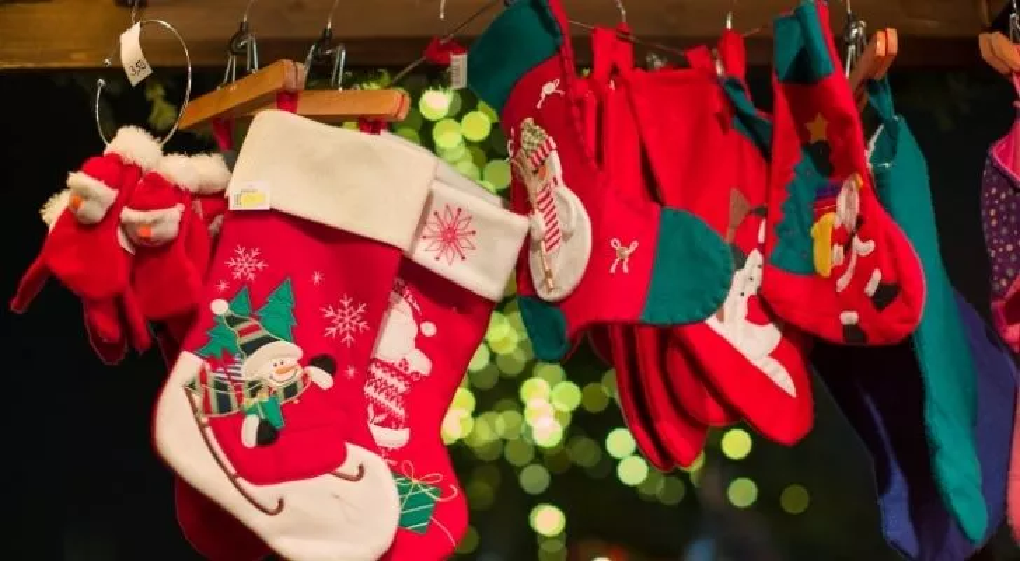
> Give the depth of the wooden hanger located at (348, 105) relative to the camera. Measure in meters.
About 1.57m from the camera.
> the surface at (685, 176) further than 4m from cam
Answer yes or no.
no
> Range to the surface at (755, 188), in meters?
It's about 1.61m away.
